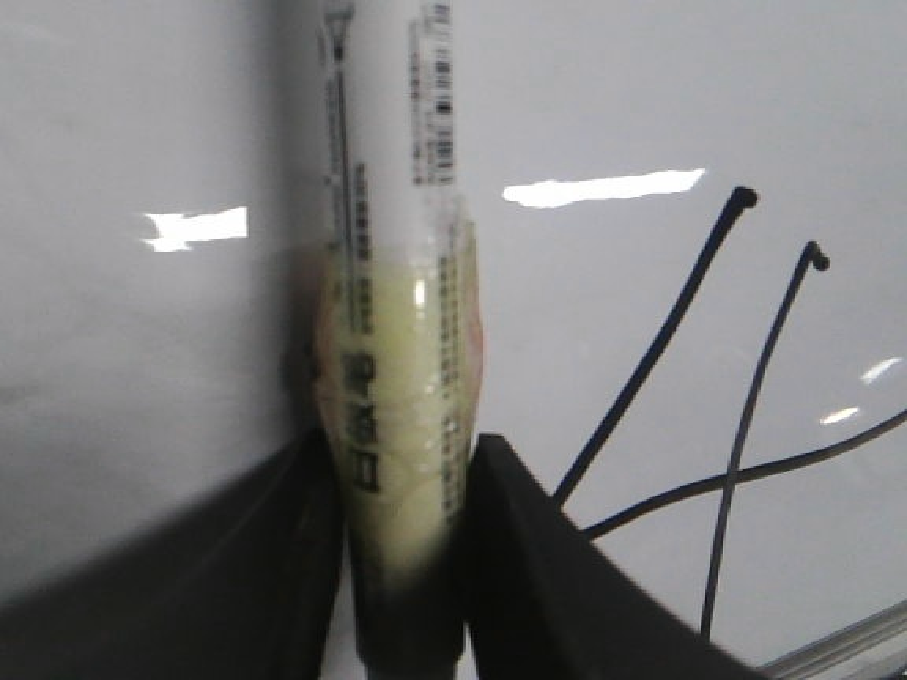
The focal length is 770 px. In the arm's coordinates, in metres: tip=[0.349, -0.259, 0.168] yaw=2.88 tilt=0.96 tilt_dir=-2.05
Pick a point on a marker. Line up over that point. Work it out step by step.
Marker: pixel (397, 326)
Spot straight below the gripper: (401, 491)
Offset right in the picture ≈ -0.011 m
Offset up in the picture ≈ 0.011 m
Picture right, in the arm's axes = (cos(yaw), sin(yaw)) = (cos(2.88), sin(2.88)) = (-0.966, 0.259)
Picture up, in the arm's axes = (-sin(yaw), cos(yaw)) = (-0.259, -0.966)
Move = offset right × picture right + offset up × picture up = -0.011 × (-0.966, 0.259) + 0.011 × (-0.259, -0.966) = (0.008, -0.013) m
Goal = tip + move = (0.349, -0.259) + (0.008, -0.013) = (0.357, -0.272) m
Distance to move = √(0.008² + (-0.013)²) = 0.015 m
Lined up before the move (within 0.02 m)? 0.015 < 0.02, so yes
